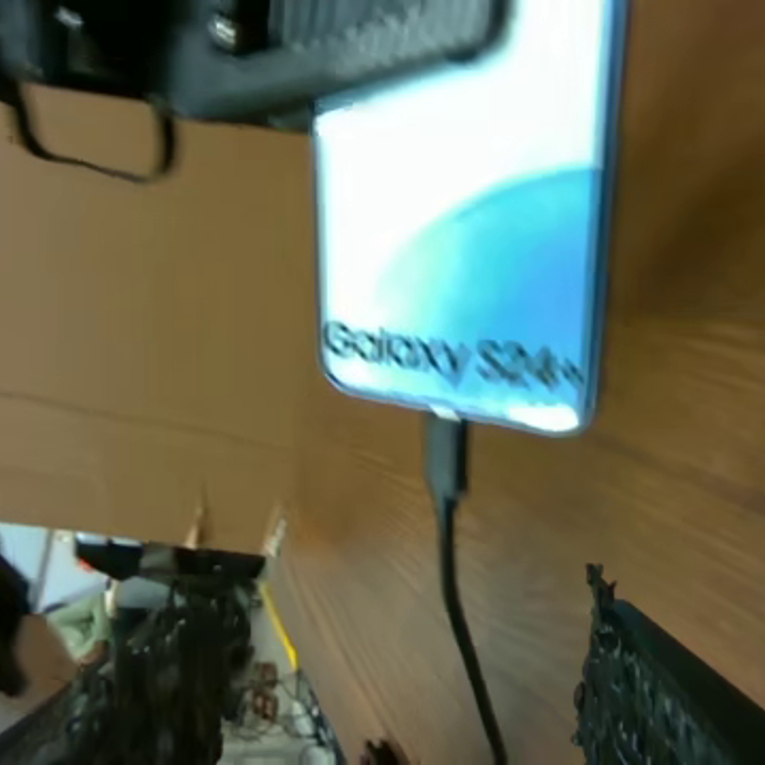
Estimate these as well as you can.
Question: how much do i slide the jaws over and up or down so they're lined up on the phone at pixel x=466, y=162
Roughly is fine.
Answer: 1 cm right / 5 cm up

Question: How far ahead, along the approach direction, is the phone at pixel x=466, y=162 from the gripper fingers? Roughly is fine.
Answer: 9 cm

